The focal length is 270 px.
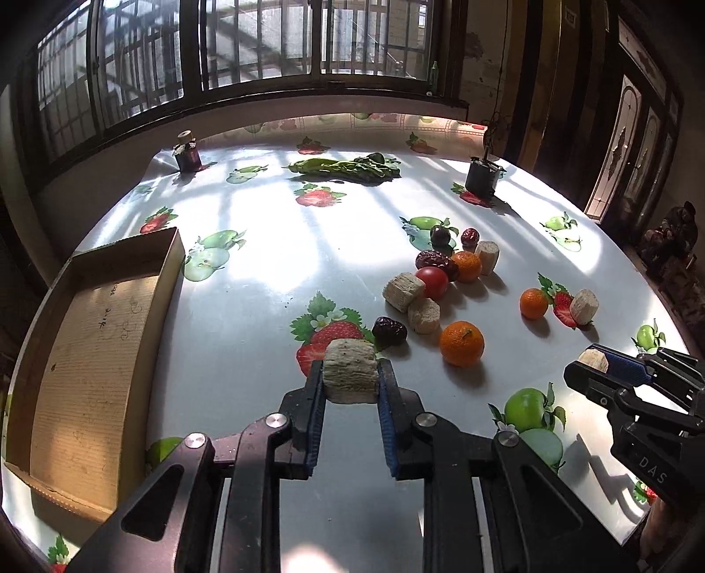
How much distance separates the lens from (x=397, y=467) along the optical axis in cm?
6.5

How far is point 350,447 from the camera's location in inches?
6.10

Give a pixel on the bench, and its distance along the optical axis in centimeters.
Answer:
(247, 318), 22.3 centimeters

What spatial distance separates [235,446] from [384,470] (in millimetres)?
113

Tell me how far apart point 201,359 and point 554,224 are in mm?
540

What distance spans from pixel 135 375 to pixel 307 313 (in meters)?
0.151

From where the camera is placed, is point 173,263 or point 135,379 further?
point 173,263

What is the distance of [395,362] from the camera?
0.655 ft

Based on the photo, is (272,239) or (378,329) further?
(272,239)

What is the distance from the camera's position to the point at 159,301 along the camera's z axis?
201 mm

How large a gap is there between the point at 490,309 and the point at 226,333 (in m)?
0.243

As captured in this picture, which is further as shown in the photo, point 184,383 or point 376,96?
point 376,96

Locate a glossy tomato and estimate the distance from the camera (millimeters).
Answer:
(432, 282), 231 millimeters

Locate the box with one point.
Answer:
[88, 353]

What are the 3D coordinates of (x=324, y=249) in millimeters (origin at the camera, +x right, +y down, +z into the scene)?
(-29, -51, 289)

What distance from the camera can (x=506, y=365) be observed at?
197mm

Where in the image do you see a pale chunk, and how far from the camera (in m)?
(350,370), 0.102 m

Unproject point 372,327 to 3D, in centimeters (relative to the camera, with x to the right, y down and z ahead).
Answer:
(1.8, 2.5, 22.2)

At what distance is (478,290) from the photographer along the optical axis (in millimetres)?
257

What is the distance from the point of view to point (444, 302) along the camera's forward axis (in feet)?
0.797

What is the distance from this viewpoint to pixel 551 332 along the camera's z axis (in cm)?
21.9
